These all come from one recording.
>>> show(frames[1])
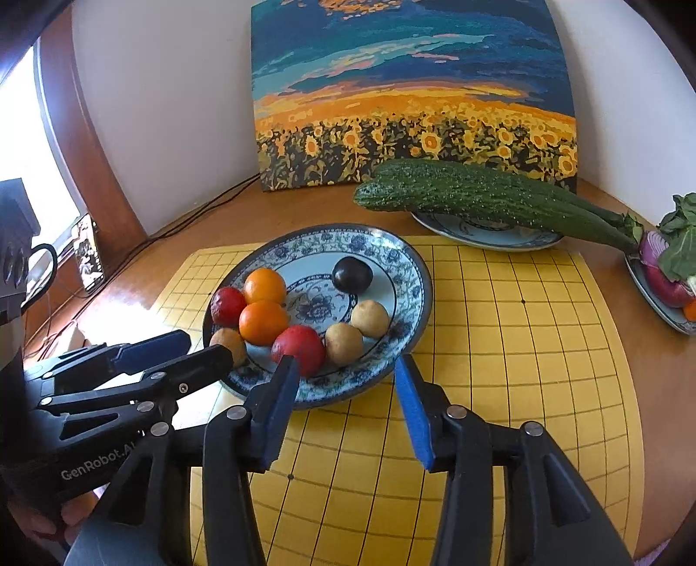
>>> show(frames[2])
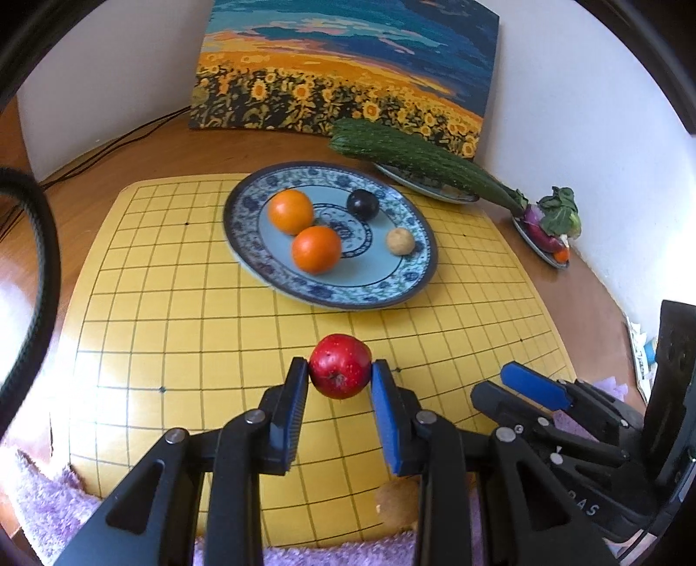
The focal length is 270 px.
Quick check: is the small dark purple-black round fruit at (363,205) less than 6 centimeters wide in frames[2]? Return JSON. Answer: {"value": true}
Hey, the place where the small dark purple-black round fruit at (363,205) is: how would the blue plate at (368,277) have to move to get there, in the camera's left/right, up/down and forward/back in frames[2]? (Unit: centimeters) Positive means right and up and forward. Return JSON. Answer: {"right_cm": 0.0, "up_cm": 6.4, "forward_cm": 2.4}
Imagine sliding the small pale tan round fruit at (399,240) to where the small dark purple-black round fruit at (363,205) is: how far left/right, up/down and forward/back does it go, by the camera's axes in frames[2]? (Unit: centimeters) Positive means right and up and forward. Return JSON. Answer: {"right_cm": -2.6, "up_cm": 3.3, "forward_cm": 1.5}
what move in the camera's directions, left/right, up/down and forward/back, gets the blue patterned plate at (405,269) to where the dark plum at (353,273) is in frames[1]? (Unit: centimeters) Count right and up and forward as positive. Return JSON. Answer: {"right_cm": -4.0, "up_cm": -0.4, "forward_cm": -1.1}
